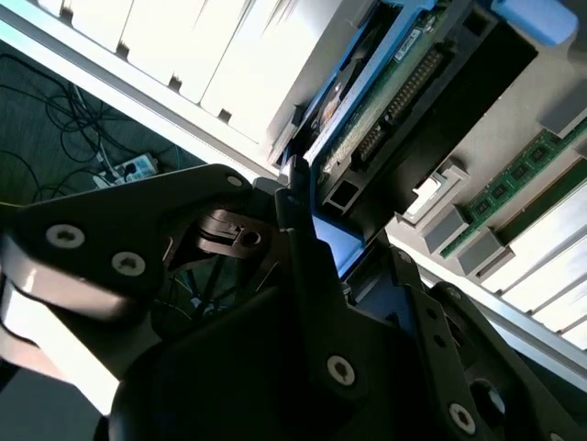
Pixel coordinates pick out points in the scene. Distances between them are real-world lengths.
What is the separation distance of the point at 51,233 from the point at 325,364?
0.182ft

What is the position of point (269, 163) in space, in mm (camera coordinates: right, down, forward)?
(-17, -41, 273)

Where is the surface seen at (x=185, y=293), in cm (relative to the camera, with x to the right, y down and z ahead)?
(-44.7, 31.4, 151.9)

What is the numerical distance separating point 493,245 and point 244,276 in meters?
0.227

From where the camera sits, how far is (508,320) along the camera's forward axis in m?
0.345

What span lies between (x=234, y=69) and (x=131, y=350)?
0.720 feet

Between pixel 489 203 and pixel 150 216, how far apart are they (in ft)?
0.793

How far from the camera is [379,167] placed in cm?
12.2

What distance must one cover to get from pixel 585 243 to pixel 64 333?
0.357 m

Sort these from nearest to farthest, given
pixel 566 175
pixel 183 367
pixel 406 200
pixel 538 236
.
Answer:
pixel 183 367 → pixel 406 200 → pixel 566 175 → pixel 538 236

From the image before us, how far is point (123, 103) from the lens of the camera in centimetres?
26.2

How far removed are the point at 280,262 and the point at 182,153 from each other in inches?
46.33

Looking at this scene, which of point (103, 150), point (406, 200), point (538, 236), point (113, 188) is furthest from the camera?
point (103, 150)

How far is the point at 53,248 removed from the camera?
2.52 inches

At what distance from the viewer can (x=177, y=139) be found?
10.80 inches

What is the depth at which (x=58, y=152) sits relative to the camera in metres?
1.221

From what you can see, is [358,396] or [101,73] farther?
[101,73]

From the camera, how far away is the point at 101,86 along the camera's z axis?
0.257 meters

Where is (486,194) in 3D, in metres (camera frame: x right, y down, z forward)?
(0.140, -0.018, 0.260)

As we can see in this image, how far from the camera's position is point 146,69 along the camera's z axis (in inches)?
9.84

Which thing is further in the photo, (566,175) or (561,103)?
(566,175)

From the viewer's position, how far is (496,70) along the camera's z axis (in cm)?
10.2

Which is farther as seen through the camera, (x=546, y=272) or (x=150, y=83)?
(x=546, y=272)
